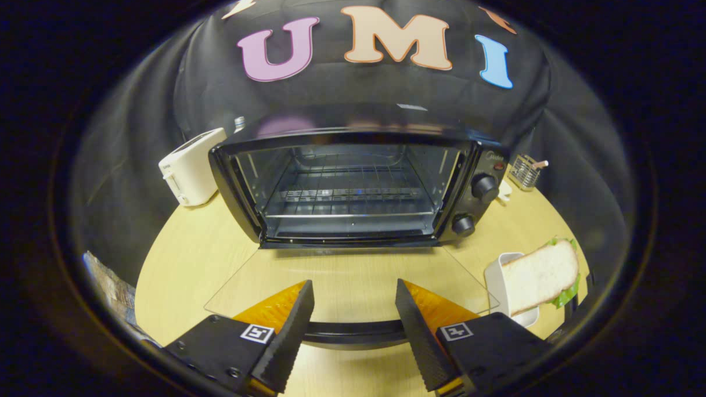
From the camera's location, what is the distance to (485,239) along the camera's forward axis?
28.7cm

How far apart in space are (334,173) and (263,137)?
0.25m

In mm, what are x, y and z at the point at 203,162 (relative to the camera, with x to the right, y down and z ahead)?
(-373, -111, 359)

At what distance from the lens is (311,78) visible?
47.9 cm

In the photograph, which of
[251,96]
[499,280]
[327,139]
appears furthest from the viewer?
[251,96]

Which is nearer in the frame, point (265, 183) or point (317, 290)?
point (317, 290)

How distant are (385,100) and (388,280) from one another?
580 mm

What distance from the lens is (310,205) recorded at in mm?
326

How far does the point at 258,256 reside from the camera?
271 millimetres

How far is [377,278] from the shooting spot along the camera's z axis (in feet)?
0.79

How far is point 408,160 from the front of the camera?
368 mm

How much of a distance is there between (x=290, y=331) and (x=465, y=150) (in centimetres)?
22.3

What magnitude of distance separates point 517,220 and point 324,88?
68.6 centimetres

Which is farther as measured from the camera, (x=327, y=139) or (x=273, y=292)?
(x=273, y=292)

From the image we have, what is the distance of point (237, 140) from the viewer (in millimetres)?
162

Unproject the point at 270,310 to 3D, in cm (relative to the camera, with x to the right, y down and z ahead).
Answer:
(-5.1, 7.6, 8.8)

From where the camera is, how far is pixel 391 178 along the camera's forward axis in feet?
1.25

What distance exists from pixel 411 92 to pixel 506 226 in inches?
20.60

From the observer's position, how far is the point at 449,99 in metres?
0.51

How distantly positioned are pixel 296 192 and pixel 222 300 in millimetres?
248

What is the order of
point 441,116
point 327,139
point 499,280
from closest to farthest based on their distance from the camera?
1. point 327,139
2. point 499,280
3. point 441,116

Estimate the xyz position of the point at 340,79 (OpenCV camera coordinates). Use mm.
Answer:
(-42, -428, 485)

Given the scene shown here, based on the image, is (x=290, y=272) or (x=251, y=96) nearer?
(x=290, y=272)
